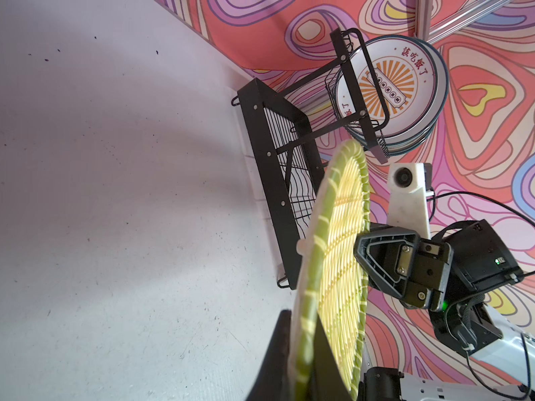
closer to TCP (the plate near 338,264/the black dish rack near 279,174): The plate.
